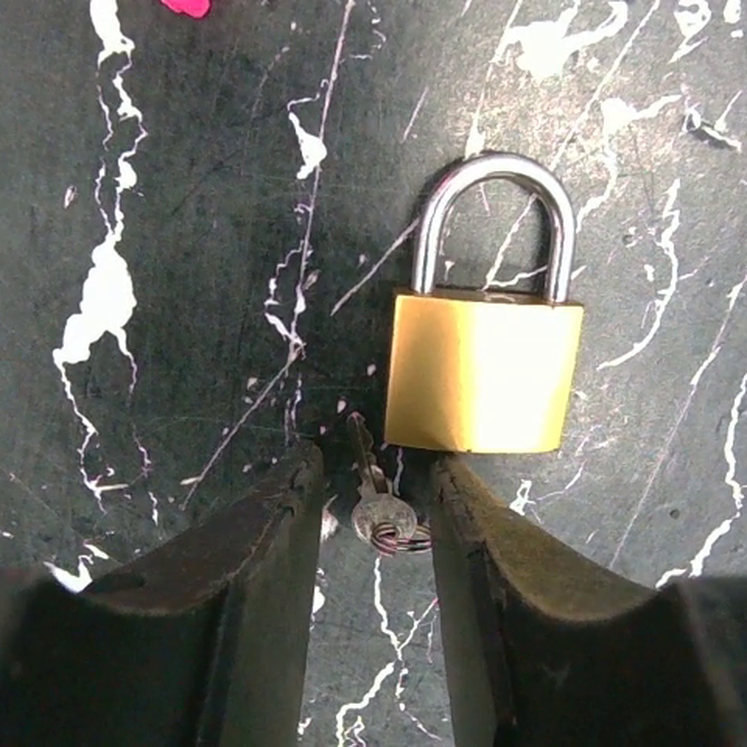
**If someone accidentally deleted half the image and the steel shackle vanished, which half went, right or left?**
right

**Which way, left or right, should the steel shackle be pushed, as seen from the camera, to bring it to the middle of the picture?**
left

